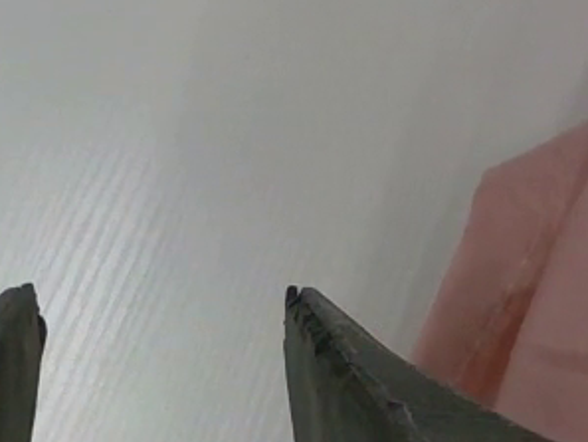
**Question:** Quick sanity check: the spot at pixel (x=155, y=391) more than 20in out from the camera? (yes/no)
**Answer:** no

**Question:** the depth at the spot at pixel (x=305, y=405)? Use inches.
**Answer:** Looking through the camera, the spot at pixel (x=305, y=405) is about 5.1in away.

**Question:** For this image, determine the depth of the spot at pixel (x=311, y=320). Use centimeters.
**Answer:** The spot at pixel (x=311, y=320) is at a depth of 12.9cm.

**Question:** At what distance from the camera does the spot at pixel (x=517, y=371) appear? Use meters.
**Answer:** Looking through the camera, the spot at pixel (x=517, y=371) is about 0.212m away.

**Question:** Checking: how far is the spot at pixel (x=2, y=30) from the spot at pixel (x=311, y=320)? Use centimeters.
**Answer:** Going straight from the spot at pixel (x=2, y=30) to the spot at pixel (x=311, y=320) covers 19.5cm.

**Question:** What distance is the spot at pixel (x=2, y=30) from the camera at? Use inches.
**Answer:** The range from the camera to the spot at pixel (x=2, y=30) is 10.9in.

